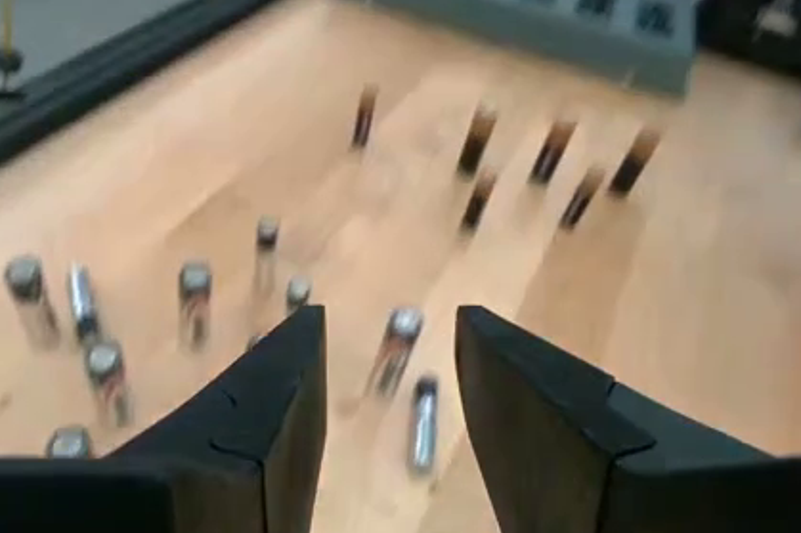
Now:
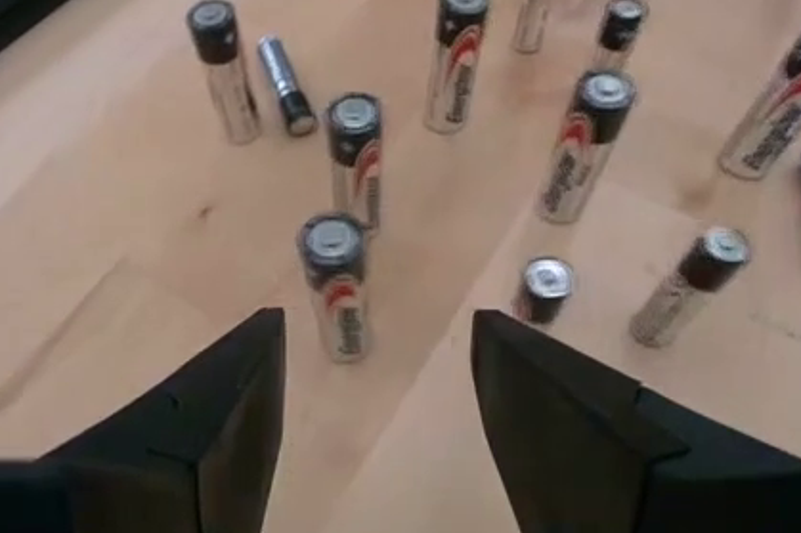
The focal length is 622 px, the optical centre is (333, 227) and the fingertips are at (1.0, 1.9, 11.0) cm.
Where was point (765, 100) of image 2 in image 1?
[381, 351]
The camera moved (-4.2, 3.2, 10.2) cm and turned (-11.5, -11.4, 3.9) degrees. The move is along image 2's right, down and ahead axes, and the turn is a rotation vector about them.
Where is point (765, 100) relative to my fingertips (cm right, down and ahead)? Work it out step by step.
Same point in image 1: (381, 351)
Lens distortion: small
Without the rotation = (381, 351) rotated by (11.5, 11.4, -3.9) degrees = (512, 219)
Shift in x = 512 - 765 = -253 px
Pixels from centre = 512 - 333 = 179 px
Depth = (focal length * move right - pixels from centre * move ahead) / shift = (622 * (-4.2) - 179 * 10.2) / (-253) = (-2612.4 - 1825.8) / (-253) = -4438.2 / (-253) = 17.5 cm
Right of the camera = (x - centre x) * depth / focal length = (765 - 333) * 17.5 / 622 = 12.2 cm
Down from the camera = (y - centre y) * depth / focal length = (100 - 227) * 17.5 / 622 = -3.6 cm
From the fingertips = (right, down, depth) - fingertips = (12.2, -3.6, 17.5) - (1.0, 1.9, 11.0) = (11.2, -5.5, 6.5) cm
Between the fingers? no
